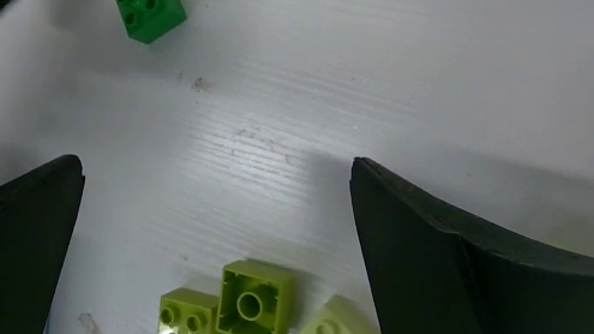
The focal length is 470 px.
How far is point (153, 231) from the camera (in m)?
0.28
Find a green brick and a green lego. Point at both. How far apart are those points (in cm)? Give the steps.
Green brick: pixel (258, 290), depth ≈ 22.6 cm
Green lego: pixel (148, 3), depth ≈ 27.3 cm
Offset across the image ≈ 16.0 cm
Depth offset = 27.3 - 22.6 = 4.7 cm
Distance = sqrt(offset across the image^2 + depth offset^2) = sqrt(16.0^2 + 4.7^2) = 16.7 cm
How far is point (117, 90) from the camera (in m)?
0.30
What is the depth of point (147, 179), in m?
0.28
